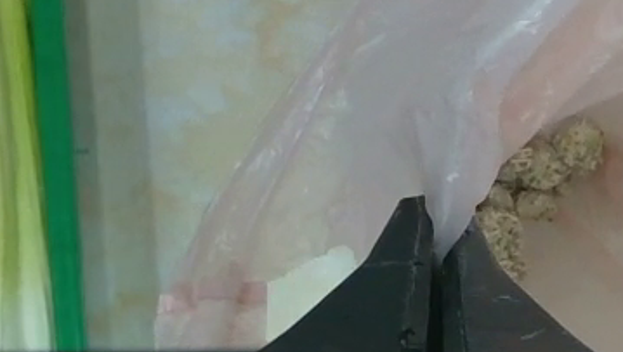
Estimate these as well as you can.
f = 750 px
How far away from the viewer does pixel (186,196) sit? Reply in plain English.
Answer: From the lens, pixel (186,196) is about 42.0 centimeters away.
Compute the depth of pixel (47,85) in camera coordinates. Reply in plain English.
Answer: From the viewpoint of this photo, pixel (47,85) is 35.6 centimeters away.
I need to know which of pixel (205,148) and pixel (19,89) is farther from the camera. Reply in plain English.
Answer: Of pixel (205,148) and pixel (19,89), the one farther from the camera is pixel (205,148).
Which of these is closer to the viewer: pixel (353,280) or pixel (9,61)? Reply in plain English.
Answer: Comparing how far pixel (353,280) and pixel (9,61) are from the camera, the nearer is pixel (353,280).
